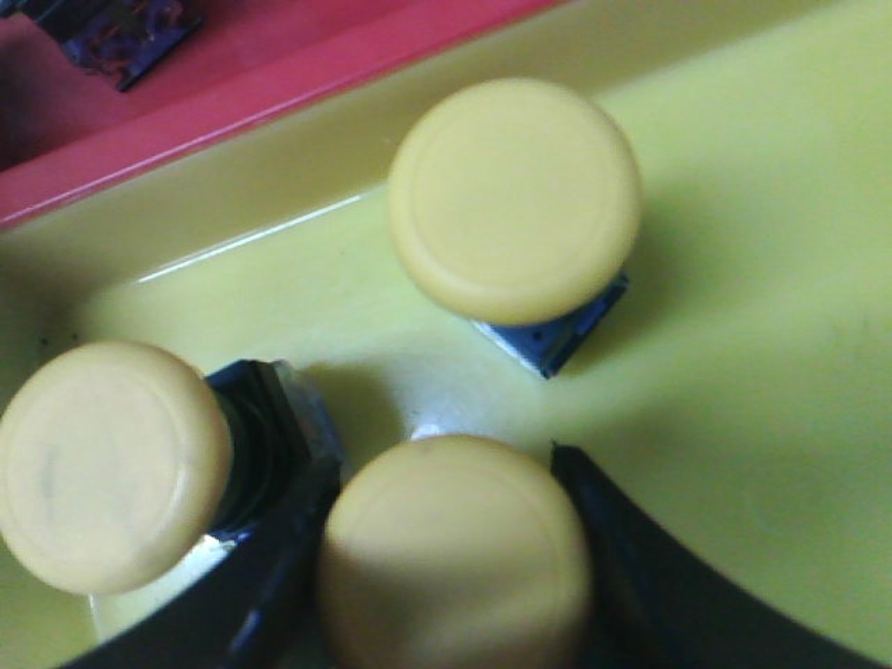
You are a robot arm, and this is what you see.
With sorted(objs, key=lambda o: o.x), would the yellow button at x=116, y=452 appear before or after a detection at the image's centre column?
before
If the yellow tray at x=729, y=393 were knocked straight sideways toward the closer of the photo's left and right edges, which edge would it head for, right or left?
right
